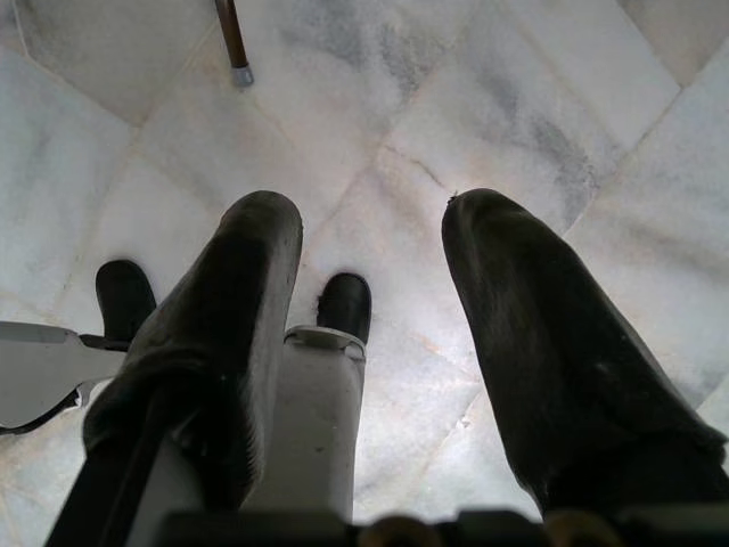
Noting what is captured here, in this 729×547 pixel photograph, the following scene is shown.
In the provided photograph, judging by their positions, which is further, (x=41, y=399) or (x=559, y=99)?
(x=559, y=99)

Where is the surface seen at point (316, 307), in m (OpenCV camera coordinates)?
(-0.064, 0.055, 0.638)

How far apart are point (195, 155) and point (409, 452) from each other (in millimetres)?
514

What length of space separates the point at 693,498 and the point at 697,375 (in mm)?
759

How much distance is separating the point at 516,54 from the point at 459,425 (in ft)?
1.723

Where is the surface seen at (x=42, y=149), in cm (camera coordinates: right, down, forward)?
(-43.2, -15.9, 61.8)

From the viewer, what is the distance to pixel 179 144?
62.2 cm

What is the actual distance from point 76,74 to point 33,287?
29.7cm

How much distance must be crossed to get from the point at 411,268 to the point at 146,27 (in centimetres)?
48.5

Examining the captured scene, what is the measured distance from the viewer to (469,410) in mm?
654

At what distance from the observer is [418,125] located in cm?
62.3

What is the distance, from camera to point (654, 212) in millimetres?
644

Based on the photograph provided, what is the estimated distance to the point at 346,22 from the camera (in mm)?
616

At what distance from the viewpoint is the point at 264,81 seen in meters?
0.619

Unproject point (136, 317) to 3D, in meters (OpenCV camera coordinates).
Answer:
(-0.298, 0.066, 0.603)

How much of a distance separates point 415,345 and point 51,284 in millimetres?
512

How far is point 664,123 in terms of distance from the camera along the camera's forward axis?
2.078 ft

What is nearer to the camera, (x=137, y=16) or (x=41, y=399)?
(x=41, y=399)

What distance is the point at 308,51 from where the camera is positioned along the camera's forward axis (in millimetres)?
617

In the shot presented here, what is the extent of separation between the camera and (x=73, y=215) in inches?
24.58

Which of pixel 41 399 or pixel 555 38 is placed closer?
pixel 41 399
